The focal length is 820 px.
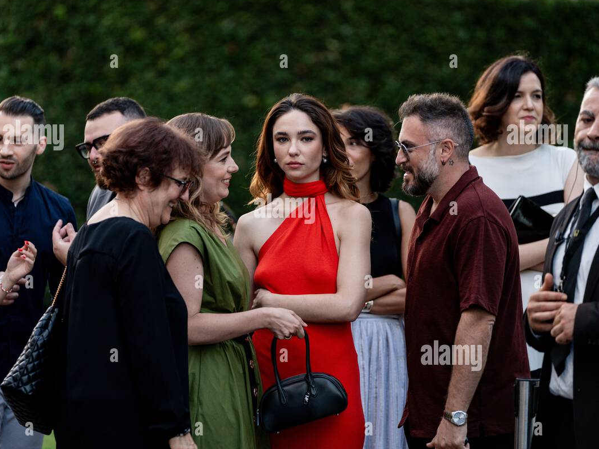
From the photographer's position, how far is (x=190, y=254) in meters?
3.58

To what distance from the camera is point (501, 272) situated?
366cm

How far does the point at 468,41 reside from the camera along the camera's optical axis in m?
8.91

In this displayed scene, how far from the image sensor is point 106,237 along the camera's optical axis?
3.03 metres

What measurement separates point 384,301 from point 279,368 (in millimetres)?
868

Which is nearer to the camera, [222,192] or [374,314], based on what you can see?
[222,192]

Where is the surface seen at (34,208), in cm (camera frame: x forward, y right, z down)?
(495, -161, -9)

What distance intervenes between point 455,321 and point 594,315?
599 millimetres

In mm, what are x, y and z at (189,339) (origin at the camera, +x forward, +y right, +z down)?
(3579, -482, 501)

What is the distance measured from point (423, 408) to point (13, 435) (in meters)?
2.51

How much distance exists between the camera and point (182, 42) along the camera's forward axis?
28.8 ft

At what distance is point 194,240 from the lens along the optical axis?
359 centimetres

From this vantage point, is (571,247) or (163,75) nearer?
(571,247)

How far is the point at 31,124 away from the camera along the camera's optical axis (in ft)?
16.4

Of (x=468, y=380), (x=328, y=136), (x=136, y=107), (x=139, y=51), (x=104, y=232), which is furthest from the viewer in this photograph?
(x=139, y=51)

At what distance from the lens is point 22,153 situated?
4.91 m

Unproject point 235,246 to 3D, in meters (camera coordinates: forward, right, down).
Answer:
(4.23, -0.33, 0.11)

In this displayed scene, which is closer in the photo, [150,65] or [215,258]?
[215,258]

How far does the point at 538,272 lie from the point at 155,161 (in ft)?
8.64

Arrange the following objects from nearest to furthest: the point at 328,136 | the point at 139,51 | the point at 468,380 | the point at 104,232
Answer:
1. the point at 104,232
2. the point at 468,380
3. the point at 328,136
4. the point at 139,51

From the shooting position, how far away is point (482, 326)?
362 centimetres

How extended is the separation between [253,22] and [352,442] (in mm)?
5892

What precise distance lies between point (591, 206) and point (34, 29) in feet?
21.7
